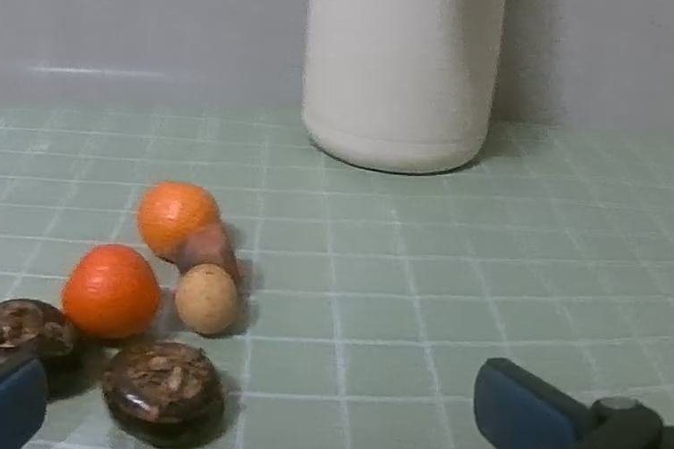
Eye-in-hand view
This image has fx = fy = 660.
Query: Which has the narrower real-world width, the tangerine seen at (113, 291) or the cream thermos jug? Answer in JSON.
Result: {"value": "tangerine"}
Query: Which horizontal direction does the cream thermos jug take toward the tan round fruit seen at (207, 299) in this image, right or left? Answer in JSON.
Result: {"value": "left"}
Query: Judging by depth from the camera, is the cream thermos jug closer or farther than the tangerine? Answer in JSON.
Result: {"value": "farther"}
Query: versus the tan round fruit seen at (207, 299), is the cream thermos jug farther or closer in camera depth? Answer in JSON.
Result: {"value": "farther"}
